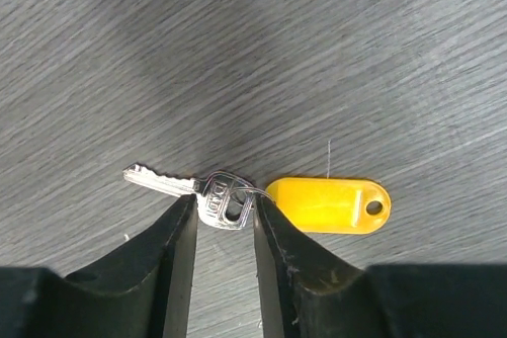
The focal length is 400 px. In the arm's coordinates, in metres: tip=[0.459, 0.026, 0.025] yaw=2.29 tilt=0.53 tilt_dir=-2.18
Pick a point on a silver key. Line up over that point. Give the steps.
Silver key: at (226, 195)
Going straight down, the gripper lands at: (227, 195)
Error right in the image ≈ -0.001 m
Error up in the image ≈ -0.001 m
Image right, in the arm's axes = (cos(yaw), sin(yaw)) = (cos(2.29), sin(2.29)) = (-0.659, 0.752)
Image up, in the arm's axes = (-sin(yaw), cos(yaw)) = (-0.752, -0.659)
Move = error right × image right + error up × image up = -0.001 × (-0.659, 0.752) + (-0.001) × (-0.752, -0.659) = (0.001, 0.000) m
Target = tip + move = (0.459, 0.026) + (0.001, 0.000) = (0.460, 0.026) m
Length of the move = √(0.001² + 0.000²) = 0.001 m
Lined up to begin with (within 0.02 m)? 0.001 < 0.02, so yes
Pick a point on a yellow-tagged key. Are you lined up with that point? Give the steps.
Yellow-tagged key: at (329, 205)
Going straight down, the gripper lands at: (227, 195)
Error right in the image ≈ 0.040 m
Error up in the image ≈ -0.002 m
Image right, in the arm's axes = (cos(yaw), sin(yaw)) = (cos(2.29), sin(2.29)) = (-0.659, 0.752)
Image up, in the arm's axes = (-sin(yaw), cos(yaw)) = (-0.752, -0.659)
Move = error right × image right + error up × image up = 0.040 × (-0.659, 0.752) + (-0.002) × (-0.752, -0.659) = (-0.025, 0.031) m
Target = tip + move = (0.459, 0.026) + (-0.025, 0.031) = (0.434, 0.057) m
Length of the move = √((-0.025)² + 0.031²) = 0.040 m
Lined up (within 0.02 m)? 0.040 ≥ 0.02, so no
